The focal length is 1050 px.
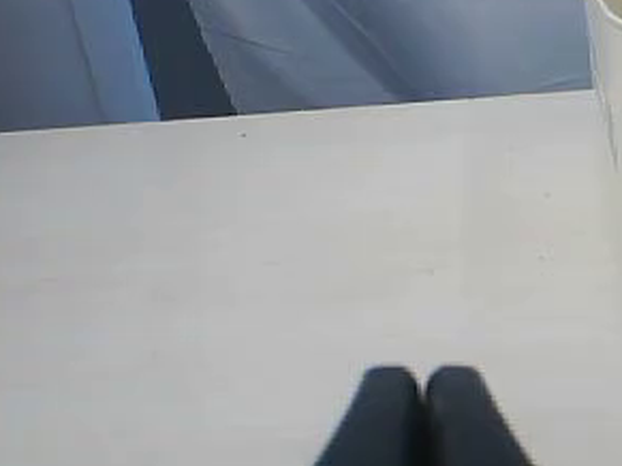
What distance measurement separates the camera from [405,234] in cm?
55.1

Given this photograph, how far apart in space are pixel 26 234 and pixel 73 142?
0.124m

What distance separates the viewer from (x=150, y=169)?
2.188ft

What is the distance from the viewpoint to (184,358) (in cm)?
48.8

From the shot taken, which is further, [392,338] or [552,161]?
[552,161]

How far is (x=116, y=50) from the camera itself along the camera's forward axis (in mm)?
1117

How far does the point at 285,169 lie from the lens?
2.092ft

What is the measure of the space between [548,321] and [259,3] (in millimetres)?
579

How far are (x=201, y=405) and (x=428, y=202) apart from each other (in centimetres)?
18.5

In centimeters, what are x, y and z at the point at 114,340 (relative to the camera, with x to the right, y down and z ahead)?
(-9.1, 5.0, 50.9)

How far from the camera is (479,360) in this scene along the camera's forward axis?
0.449 m

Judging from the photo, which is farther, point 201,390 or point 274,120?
point 274,120

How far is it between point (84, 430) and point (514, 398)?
17.8 centimetres

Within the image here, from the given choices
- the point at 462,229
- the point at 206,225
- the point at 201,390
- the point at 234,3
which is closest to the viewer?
the point at 201,390

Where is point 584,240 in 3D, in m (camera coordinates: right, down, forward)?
(0.136, 0.004, 0.516)

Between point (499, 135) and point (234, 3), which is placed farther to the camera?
point (234, 3)

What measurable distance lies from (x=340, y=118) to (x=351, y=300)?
215 mm

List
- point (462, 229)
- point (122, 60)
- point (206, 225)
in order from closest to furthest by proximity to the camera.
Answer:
point (462, 229) → point (206, 225) → point (122, 60)

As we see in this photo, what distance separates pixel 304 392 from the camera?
45.2 centimetres

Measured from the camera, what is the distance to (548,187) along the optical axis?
0.568 m

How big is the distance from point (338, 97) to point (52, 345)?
1.790 feet

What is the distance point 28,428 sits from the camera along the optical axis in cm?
46.3

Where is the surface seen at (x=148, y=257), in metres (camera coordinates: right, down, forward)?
(-0.085, 0.012, 0.572)
